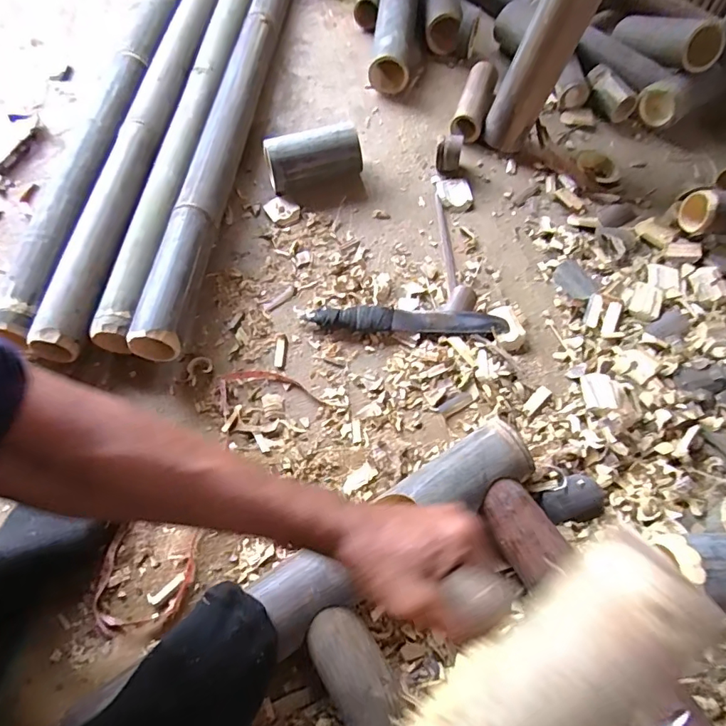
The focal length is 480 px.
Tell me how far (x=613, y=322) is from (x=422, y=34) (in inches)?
26.30

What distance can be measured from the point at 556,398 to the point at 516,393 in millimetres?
52

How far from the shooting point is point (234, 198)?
2.505 ft

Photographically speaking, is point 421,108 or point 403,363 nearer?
point 403,363

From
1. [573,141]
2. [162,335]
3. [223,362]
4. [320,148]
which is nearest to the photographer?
[162,335]

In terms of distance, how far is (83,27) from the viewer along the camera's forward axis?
92.5cm

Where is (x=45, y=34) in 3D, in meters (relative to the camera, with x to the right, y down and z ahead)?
(-0.607, -0.628, 0.923)

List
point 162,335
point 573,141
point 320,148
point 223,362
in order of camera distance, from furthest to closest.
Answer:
point 573,141
point 320,148
point 223,362
point 162,335

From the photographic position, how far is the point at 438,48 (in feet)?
2.987

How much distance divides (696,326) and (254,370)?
1.953ft

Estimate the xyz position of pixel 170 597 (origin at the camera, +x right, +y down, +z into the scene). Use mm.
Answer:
(-200, 244, 503)

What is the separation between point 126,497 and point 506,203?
68.1 centimetres

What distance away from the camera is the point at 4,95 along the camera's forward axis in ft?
2.769

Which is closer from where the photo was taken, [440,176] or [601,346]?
[601,346]

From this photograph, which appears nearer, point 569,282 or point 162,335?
point 162,335

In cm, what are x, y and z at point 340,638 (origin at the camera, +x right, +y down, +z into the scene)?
(-2.1, 25.2, 44.2)

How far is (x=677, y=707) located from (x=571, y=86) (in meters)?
0.872

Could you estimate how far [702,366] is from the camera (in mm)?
623

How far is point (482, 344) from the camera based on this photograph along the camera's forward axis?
638 mm

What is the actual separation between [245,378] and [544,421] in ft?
1.252

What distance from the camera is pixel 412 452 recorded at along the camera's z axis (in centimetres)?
58.3

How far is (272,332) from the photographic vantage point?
0.657m

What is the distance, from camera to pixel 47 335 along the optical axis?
0.559 metres
